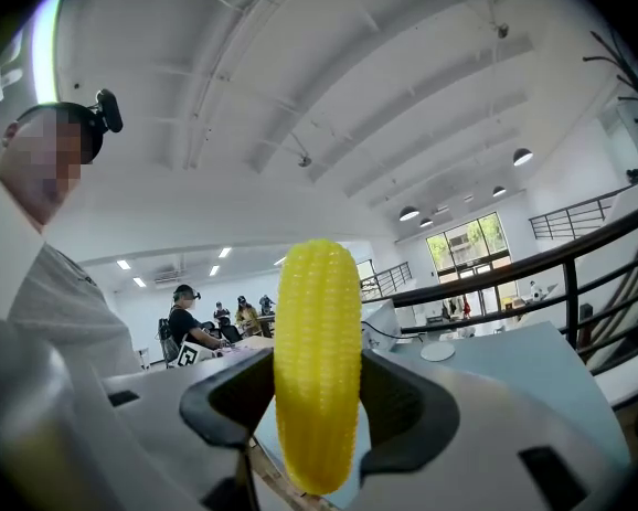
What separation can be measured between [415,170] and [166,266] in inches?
327.62

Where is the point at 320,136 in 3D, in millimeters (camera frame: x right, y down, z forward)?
(27, -2205, 2731)

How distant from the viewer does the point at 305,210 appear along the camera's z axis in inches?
140.02

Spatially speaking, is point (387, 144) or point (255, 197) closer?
point (255, 197)

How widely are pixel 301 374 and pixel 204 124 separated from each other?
244.7 cm

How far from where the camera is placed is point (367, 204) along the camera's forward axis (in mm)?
5693

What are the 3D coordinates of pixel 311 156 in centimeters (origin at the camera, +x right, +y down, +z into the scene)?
(-15.0, -206.0, 318.6)

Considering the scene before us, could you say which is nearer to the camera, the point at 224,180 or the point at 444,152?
the point at 224,180

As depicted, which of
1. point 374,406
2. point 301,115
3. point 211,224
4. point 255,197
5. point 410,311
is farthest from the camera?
point 410,311

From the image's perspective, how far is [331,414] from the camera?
65 millimetres

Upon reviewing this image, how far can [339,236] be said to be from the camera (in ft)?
13.576

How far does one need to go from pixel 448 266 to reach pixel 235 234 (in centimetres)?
760.2

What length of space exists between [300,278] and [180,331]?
171.2cm

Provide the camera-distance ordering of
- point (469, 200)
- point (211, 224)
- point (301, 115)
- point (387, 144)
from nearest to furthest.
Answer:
1. point (301, 115)
2. point (211, 224)
3. point (387, 144)
4. point (469, 200)

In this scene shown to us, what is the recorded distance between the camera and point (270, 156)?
2505 mm

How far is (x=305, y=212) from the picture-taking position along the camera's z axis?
3556mm

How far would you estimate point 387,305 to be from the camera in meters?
0.839

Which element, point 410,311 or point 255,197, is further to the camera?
point 410,311

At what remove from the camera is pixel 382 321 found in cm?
72.3

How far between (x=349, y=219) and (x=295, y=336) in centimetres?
479.1

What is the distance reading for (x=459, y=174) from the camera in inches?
166.99

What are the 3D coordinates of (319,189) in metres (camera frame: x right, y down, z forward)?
(0.012, -1.677, 4.074)

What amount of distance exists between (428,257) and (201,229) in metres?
7.436
